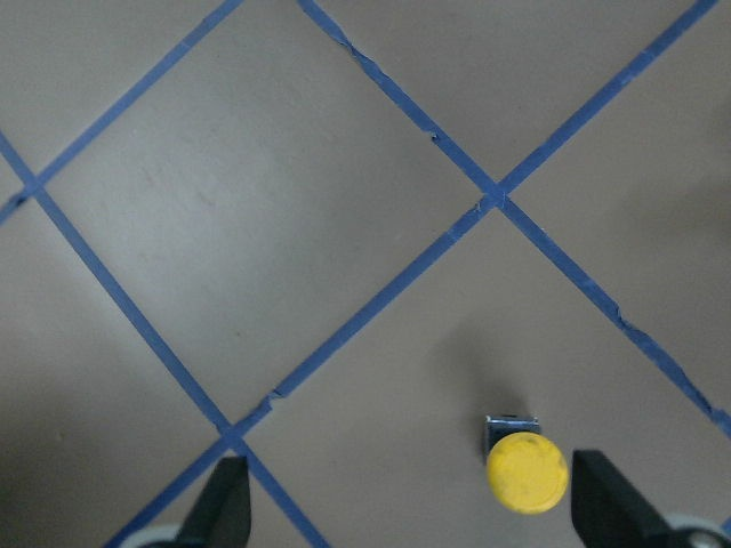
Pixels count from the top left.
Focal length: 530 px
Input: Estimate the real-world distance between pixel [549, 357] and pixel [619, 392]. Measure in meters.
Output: 0.046m
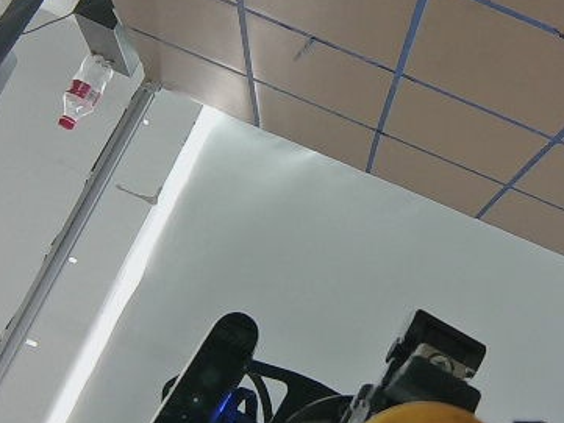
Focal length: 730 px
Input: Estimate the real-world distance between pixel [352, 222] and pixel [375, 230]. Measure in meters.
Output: 0.068m
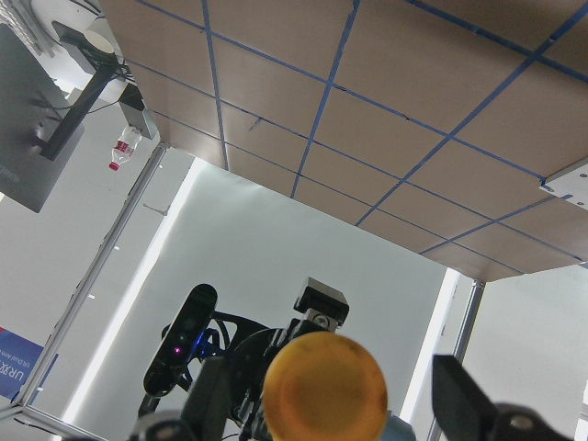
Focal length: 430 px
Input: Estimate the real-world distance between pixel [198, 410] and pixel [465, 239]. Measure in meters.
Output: 1.177m
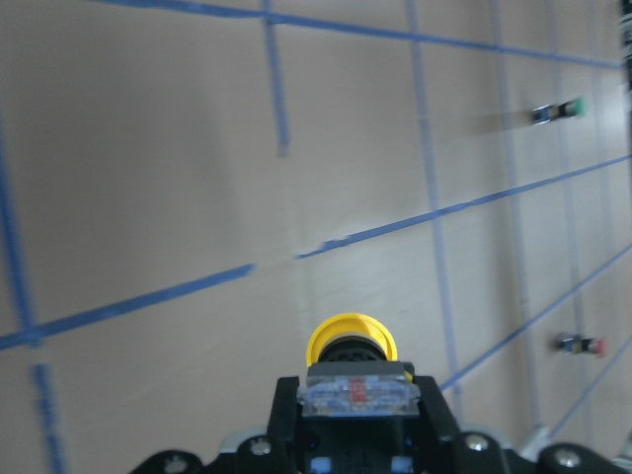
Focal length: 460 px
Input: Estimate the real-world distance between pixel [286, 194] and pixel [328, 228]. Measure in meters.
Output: 0.057m
